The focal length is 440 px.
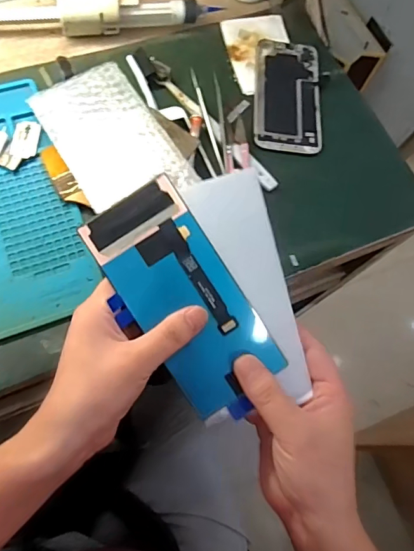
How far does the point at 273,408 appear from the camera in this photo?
29.0 cm

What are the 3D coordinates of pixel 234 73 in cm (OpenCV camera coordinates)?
(2.9, -22.0, 48.1)

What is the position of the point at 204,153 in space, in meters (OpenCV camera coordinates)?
(-0.004, -0.118, 0.427)

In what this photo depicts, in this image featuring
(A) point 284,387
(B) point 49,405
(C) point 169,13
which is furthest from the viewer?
(C) point 169,13

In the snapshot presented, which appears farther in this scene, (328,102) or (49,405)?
(328,102)

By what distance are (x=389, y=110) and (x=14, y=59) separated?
3.428 feet

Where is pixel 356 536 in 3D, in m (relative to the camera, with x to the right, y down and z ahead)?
(0.094, 0.166, 0.292)

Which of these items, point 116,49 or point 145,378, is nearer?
point 145,378

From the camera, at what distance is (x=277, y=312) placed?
1.040ft

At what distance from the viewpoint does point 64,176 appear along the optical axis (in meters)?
0.390

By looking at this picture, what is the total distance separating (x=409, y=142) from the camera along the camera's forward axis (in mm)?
1197

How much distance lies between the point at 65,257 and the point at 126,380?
14.6 centimetres

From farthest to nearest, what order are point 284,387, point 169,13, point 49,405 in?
1. point 169,13
2. point 284,387
3. point 49,405

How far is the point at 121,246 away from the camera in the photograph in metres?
0.306

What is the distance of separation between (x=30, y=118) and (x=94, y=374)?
27.3 cm

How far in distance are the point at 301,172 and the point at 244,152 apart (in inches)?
2.38

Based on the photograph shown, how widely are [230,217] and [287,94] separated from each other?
240 mm

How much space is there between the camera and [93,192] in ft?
1.223

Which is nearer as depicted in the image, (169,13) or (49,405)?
(49,405)

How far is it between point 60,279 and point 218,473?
1.183 ft

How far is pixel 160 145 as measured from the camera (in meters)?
0.391

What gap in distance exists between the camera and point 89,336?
0.287m

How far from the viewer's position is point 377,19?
1.146 meters
